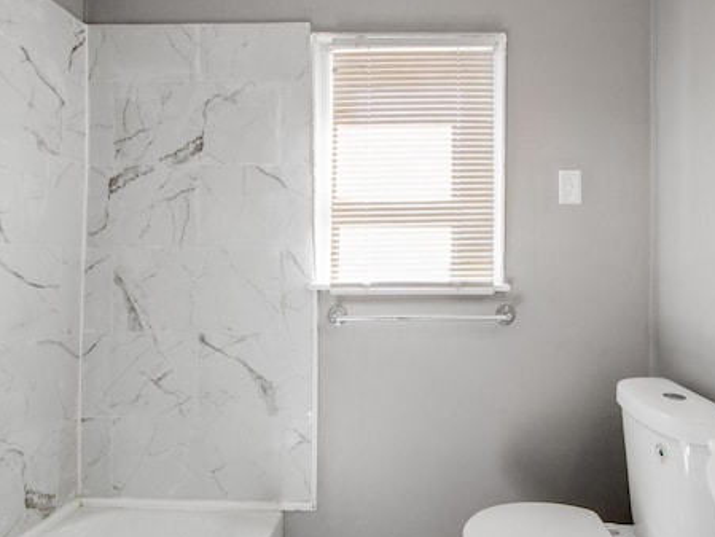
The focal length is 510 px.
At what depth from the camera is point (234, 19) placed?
184cm

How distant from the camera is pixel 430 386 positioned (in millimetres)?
1755

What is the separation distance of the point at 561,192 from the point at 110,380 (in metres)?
1.68

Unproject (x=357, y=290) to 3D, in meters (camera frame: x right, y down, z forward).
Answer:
(0.01, 0.07, 1.73)

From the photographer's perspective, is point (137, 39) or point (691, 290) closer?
point (691, 290)

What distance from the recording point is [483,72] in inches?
68.4

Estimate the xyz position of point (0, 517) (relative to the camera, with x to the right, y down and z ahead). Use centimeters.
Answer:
(-99, 69, 154)

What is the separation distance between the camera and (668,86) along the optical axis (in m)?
1.58

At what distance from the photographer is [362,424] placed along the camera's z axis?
5.85 ft

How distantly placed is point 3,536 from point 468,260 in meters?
1.60

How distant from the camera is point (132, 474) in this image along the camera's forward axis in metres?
1.86

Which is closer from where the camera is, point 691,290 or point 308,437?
point 691,290

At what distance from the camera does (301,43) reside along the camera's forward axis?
179 cm

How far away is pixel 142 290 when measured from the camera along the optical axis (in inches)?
73.0

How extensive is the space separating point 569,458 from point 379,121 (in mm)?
1324

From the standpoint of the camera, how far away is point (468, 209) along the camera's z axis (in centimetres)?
174

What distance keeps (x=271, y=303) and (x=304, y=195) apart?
389mm

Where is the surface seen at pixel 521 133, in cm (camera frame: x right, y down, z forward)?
(56, -46, 171)

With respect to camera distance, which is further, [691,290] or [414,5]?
[414,5]

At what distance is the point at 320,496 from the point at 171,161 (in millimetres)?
1261

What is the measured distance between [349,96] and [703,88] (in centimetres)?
110
